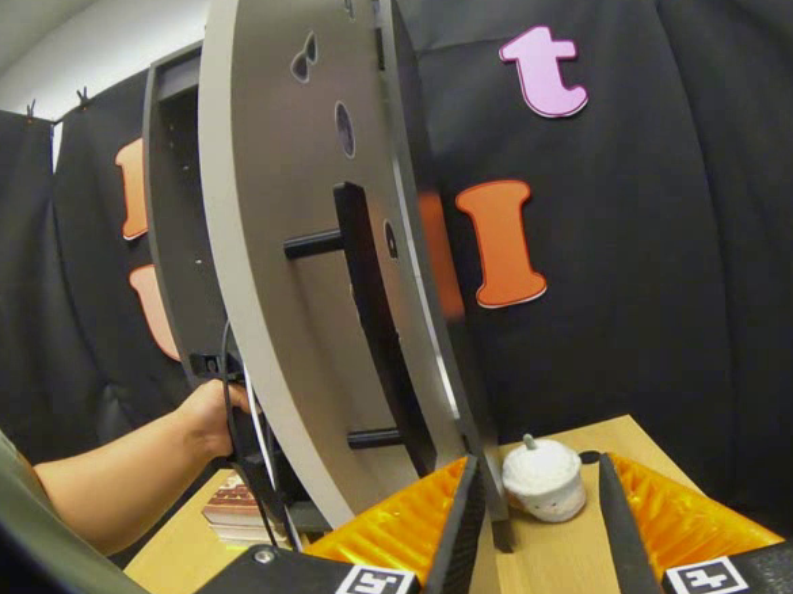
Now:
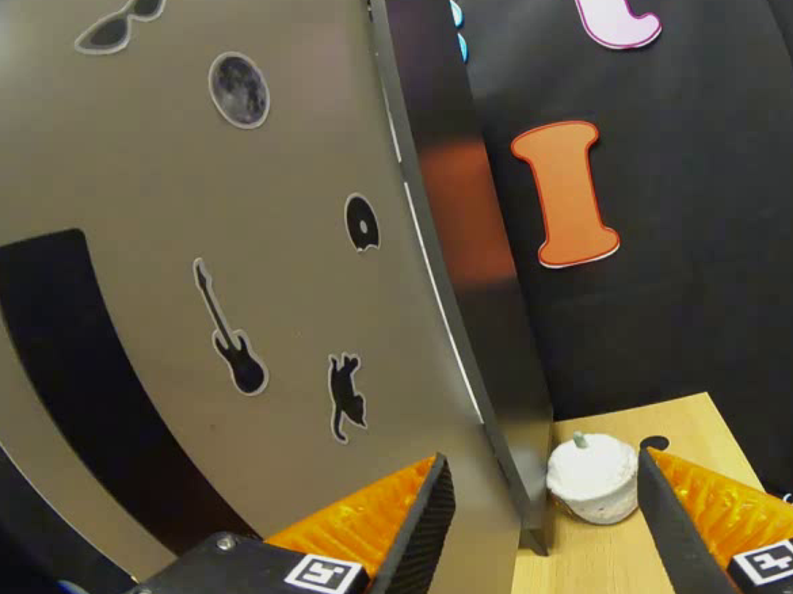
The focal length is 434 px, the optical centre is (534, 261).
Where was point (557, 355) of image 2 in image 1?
[497, 386]
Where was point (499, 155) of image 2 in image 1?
[449, 207]
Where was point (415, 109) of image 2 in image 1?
[412, 155]
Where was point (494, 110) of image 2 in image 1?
[445, 167]
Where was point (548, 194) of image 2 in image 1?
[486, 244]
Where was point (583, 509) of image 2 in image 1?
[537, 504]
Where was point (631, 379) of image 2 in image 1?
[560, 404]
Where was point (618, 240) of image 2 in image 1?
[546, 284]
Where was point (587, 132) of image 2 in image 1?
[521, 190]
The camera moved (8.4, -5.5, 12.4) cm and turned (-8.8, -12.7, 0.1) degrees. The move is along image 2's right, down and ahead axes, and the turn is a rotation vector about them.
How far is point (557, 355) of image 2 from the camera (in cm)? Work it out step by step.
Same point in image 1: (497, 386)
Lens distortion: too large to triangulate
Estimated depth ≈ 96.1 cm
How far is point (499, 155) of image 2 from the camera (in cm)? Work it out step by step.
Same point in image 1: (449, 207)
Lens distortion: too large to triangulate
Estimated depth ≈ 87.1 cm
